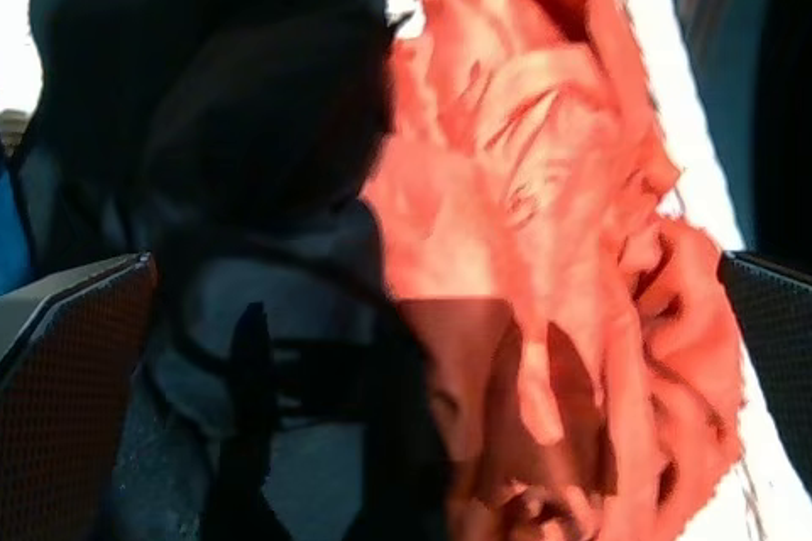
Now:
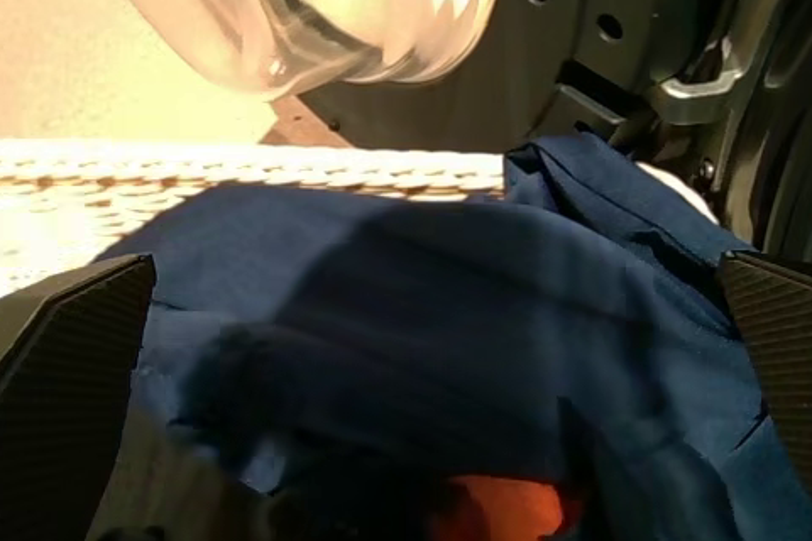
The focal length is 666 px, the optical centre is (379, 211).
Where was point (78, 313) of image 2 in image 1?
on the gripper
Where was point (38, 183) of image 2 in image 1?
out of view
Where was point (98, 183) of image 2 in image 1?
out of view
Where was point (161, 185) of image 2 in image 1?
out of view
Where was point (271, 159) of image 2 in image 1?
out of view
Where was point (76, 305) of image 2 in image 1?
on the gripper
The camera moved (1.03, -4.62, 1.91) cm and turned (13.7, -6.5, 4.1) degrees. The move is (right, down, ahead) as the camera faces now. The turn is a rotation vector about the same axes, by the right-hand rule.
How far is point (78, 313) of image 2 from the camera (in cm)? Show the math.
Same point in image 1: it moves with the camera, so can't triangulate
Estimated depth ≈ 8.7 cm
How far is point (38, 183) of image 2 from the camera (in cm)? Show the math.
Same point in image 1: out of view, so can't triangulate
Estimated depth ≈ 24.7 cm
